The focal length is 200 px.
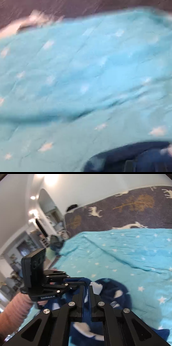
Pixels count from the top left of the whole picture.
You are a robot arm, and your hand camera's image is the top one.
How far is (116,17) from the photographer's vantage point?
1.934 ft

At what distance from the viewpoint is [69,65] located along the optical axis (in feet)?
1.537

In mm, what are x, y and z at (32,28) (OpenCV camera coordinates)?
(-155, -158, 514)

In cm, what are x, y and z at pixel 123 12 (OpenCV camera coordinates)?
(10.9, -24.4, 60.8)

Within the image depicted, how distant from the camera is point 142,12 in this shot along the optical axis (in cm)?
61.5

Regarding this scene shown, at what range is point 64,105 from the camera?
1.368 ft

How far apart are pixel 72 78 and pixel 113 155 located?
10.69 inches

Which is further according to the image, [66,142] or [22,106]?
[22,106]

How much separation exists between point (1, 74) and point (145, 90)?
34.4 cm

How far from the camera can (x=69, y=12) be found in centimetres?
58.0

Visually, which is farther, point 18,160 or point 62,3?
point 62,3

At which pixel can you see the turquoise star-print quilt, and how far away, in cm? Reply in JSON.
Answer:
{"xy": [64, 96], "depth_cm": 43.1}

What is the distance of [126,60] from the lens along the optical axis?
1.696 feet

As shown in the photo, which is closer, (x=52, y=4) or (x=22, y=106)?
(x=22, y=106)

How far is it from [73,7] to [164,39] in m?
0.312

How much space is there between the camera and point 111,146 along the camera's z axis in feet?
0.903

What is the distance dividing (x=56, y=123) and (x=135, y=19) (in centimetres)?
41.7

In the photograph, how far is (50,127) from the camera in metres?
0.379
